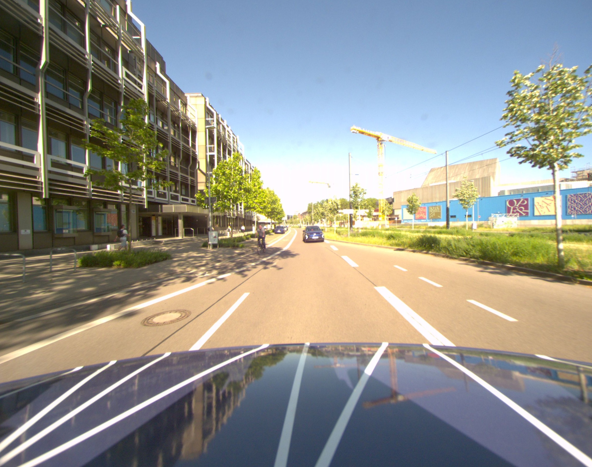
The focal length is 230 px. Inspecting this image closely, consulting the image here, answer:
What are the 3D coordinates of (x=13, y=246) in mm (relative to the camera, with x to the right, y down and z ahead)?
(-14150, 614, 12425)

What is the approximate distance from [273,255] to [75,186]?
13.4 m

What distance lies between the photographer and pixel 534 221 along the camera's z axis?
5267 cm

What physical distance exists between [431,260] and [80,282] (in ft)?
42.6

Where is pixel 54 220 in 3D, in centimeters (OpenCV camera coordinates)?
(-1406, -77, 1429)

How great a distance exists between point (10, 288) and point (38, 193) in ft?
26.0

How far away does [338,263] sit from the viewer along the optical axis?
395 inches

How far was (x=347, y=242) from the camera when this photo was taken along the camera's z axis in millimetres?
19831

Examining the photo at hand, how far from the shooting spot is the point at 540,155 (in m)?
5.66

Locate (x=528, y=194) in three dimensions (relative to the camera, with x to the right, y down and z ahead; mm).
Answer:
(56818, -9435, 53395)

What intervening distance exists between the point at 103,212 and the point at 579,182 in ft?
413

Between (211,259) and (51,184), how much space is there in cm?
956

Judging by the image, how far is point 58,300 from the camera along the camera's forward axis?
625cm

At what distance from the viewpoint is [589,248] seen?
10.2 meters

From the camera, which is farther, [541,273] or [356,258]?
[356,258]

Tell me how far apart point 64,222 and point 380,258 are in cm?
1864

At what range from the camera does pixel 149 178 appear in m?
11.4

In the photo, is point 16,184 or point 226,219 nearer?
point 16,184

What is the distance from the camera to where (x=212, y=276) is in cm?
878

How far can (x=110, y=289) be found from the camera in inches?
285

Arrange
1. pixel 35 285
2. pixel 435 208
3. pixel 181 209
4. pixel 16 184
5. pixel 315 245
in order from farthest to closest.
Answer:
1. pixel 435 208
2. pixel 181 209
3. pixel 315 245
4. pixel 16 184
5. pixel 35 285

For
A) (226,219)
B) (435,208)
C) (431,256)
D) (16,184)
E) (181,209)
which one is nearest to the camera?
(431,256)

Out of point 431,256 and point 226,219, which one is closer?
point 431,256
